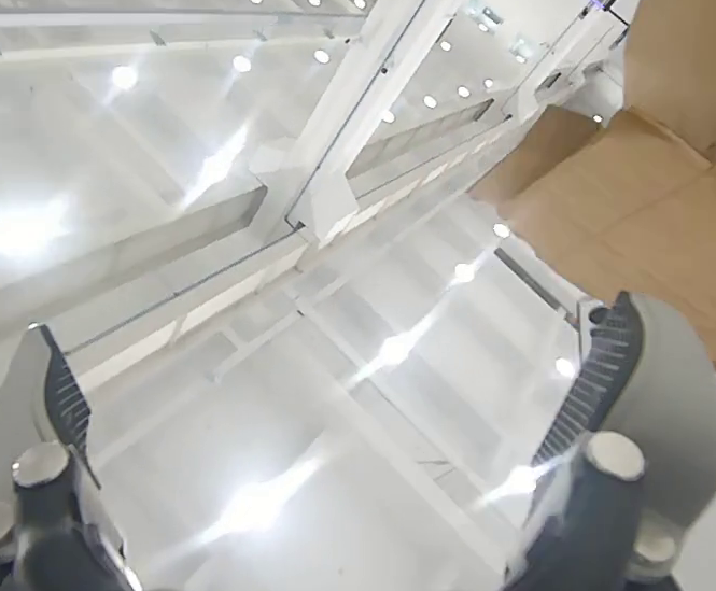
**Which is the far one, the point at (319, 210) or the point at (405, 126)?**
point at (405, 126)

**what depth is the point at (530, 289) at
[cm]**
698

**Straight-line distance, the point at (139, 521) to the point at (405, 126)? [cm]**
584

**I'd like the distance from the camera to the point at (474, 295). [cm]**
661

**Camera-to-point at (126, 399) range? [cm]**
424

**How far is the point at (474, 295) located from the point at (126, 399)? [cm]**
425

**Work out how far the point at (139, 521) is from the camera's viewpoint. [cm]**
372

**Camera-to-point at (513, 17) range? [cm]**
760

